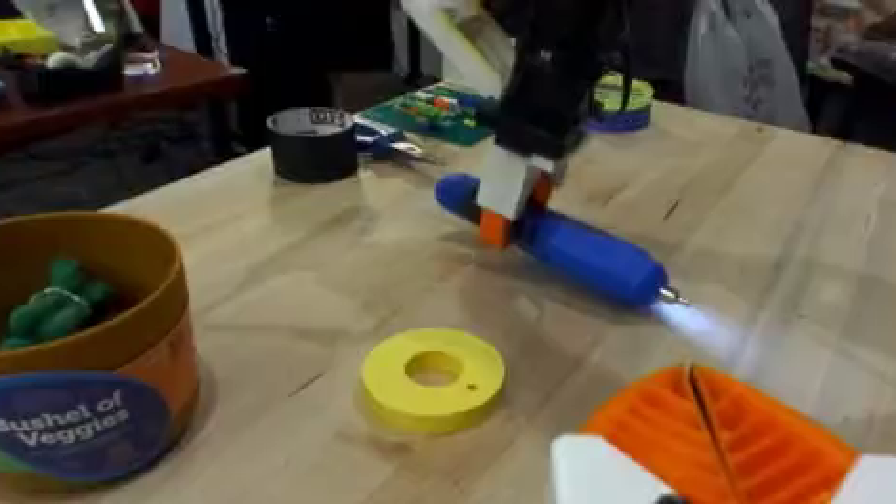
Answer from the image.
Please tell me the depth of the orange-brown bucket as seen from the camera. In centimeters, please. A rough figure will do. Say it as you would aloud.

thirty-two centimetres

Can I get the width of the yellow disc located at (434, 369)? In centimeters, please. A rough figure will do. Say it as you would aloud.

eight centimetres

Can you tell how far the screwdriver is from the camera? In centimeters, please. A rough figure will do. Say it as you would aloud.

fifty-two centimetres

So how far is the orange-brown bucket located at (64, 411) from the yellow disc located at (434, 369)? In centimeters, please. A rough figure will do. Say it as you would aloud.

twenty centimetres

